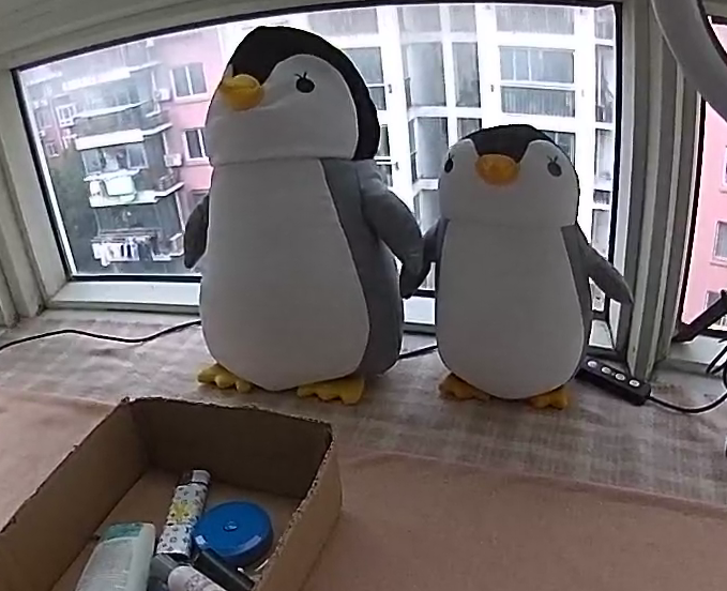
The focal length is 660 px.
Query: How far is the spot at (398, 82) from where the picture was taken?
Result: 0.568 m
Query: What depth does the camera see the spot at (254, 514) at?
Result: 0.393 m
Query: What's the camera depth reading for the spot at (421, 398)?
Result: 0.536 m
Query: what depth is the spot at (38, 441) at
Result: 0.519 m
